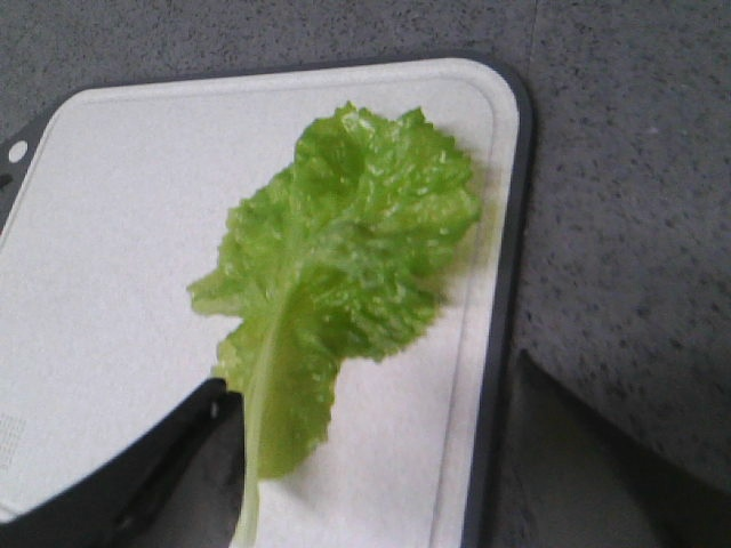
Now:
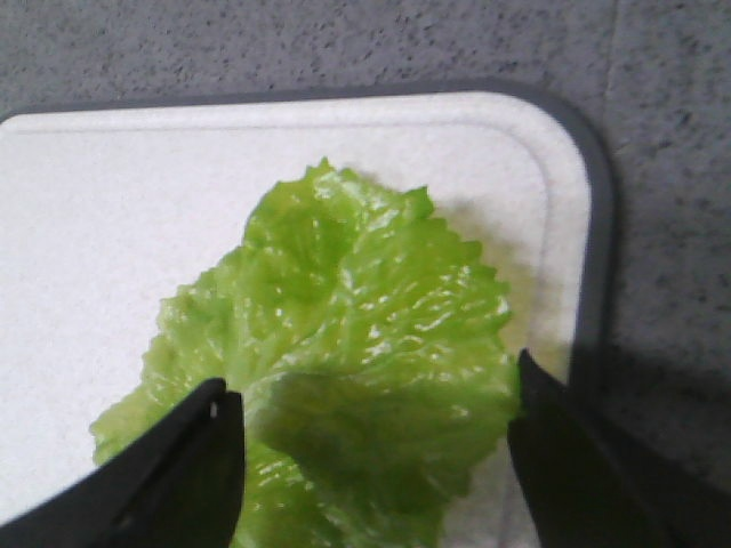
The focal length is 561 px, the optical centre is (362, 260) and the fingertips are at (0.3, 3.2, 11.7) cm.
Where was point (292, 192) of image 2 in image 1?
[327, 124]
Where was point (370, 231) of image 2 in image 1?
[385, 137]
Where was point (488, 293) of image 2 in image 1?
[458, 165]
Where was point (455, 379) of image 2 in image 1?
[440, 216]
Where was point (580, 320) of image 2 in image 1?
[512, 188]
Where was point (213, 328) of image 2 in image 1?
[270, 221]
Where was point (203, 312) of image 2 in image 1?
[261, 214]
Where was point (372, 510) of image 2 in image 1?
[396, 285]
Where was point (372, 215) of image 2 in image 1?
[386, 129]
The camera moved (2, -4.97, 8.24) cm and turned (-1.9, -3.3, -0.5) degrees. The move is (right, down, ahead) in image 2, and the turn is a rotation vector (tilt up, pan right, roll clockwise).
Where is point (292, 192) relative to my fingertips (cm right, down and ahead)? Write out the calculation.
In image 1: (327, 124)
Lens distortion: small
Without the rotation = (327, 124) rotated by (1.9, 3.3, 0.5) degrees = (360, 104)
Parallax in y = 104 - 192 = -88 px
Pixels from centre = 104 - 260 = -156 px
Depth = (focal length * move down - pixels from centre * move ahead) / parallax = (561 * (-4.97) - (-156) * 8.24) / (-88) = (-2788.17 - (-1285.44)) / (-88) = -1502.73 / (-88) = 17.1 cm
Right of the camera = (x - centre x) * depth / focal length = (292 - 362) * 17.1 / 561 = -2.1 cm
Down from the camera = (y - centre y) * depth / focal length = (192 - 260) * 17.1 / 561 = -2.1 cm
Offset = (right, down, depth) - fingertips = (-2.1, -2.1, 17.1) - (0.3, 3.2, 11.7) = (-2.4, -5.3, 5.4) cm
Would closing now pinch that exact spot? no
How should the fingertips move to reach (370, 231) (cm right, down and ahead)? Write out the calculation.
In image 1: (385, 137)
Lens distortion: small
Without the rotation = (385, 137) rotated by (1.9, 3.3, 0.5) degrees = (419, 117)
Parallax in y = 117 - 231 = -114 px
Pixels from centre = 117 - 260 = -143 px
Depth = (focal length * move down - pixels from centre * move ahead) / parallax = (561 * (-4.97) - (-143) * 8.24) / (-114) = (-2788.17 - (-1178.32)) / (-114) = -1609.85 / (-114) = 14.1 cm
Right of the camera = (x - centre x) * depth / focal length = (370 - 362) * 14.1 / 561 = 0.2 cm
Down from the camera = (y - centre y) * depth / focal length = (231 - 260) * 14.1 / 561 = -0.7 cm
Offset = (right, down, depth) - fingertips = (0.2, -0.7, 14.1) - (0.3, 3.2, 11.7) = (-0.1, -3.9, 2.4) cm
Would closing now pinch that exact spot? no
